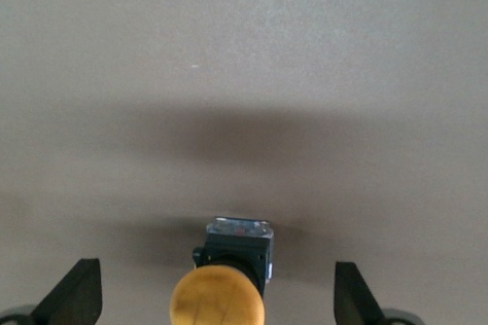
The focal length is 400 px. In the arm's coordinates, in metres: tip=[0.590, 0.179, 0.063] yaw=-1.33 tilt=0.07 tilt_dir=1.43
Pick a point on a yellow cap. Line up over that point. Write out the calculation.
Yellow cap: at (216, 308)
Going straight down, the gripper lands at: (221, 271)
Gap right in the image ≈ -0.001 m
Gap up in the image ≈ -0.011 m
Image right, in the arm's axes = (cos(yaw), sin(yaw)) = (cos(-1.33), sin(-1.33)) = (0.238, -0.971)
Image up, in the arm's axes = (-sin(yaw), cos(yaw)) = (0.971, 0.238)
Move = gap right × image right + gap up × image up = -0.001 × (0.238, -0.971) + (-0.011) × (0.971, 0.238) = (-0.011, -0.002) m
Target = tip + move = (0.590, 0.179) + (-0.011, -0.002) = (0.579, 0.177) m
Distance to move = √((-0.011)² + (-0.002)²) = 0.011 m
Lined up already (within 0.02 m)? 0.011 < 0.02, so yes
